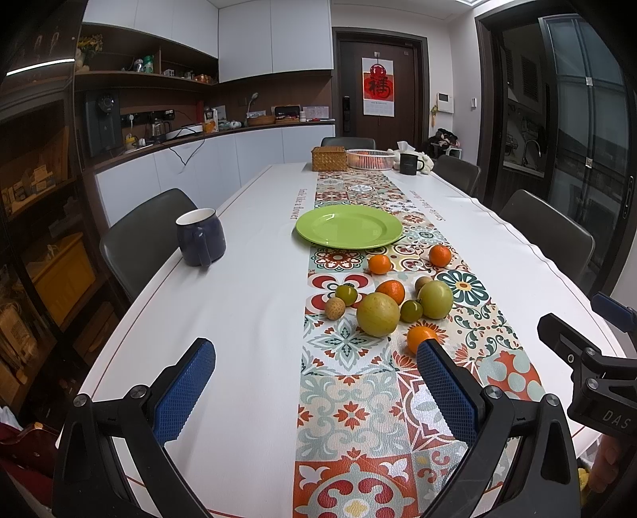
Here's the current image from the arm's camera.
If a person described the orange at column 392, row 288 as being to the left of the dark mug at column 200, row 232 here, did they get it right?
A. yes B. no
B
If a gradient fades the image to black at its bottom edge, which of the dark mug at column 200, row 232 or the large yellow-green fruit at column 377, row 313 would be dimmed more?
A. the large yellow-green fruit B. the dark mug
A
If the large yellow-green fruit at column 377, row 313 were moved to exactly where the dark mug at column 200, row 232 is, would it look smaller in the photo?
A. yes B. no
A
If the goal is to get the dark mug at column 200, row 232 farther from the photo's vertical midline, should I tap its left or right side?
A. right B. left
A
After a quarter turn clockwise of the image, which of the dark mug at column 200, row 232 or the large yellow-green fruit at column 377, row 313 lies closer to the right edge?
A. the large yellow-green fruit B. the dark mug
B
